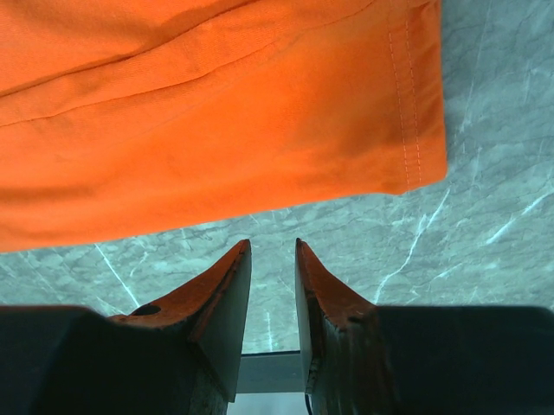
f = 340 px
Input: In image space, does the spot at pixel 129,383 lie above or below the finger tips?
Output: Below
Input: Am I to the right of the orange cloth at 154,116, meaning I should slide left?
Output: Yes
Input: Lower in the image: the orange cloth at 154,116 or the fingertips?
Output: The fingertips
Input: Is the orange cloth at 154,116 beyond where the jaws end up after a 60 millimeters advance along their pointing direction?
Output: No
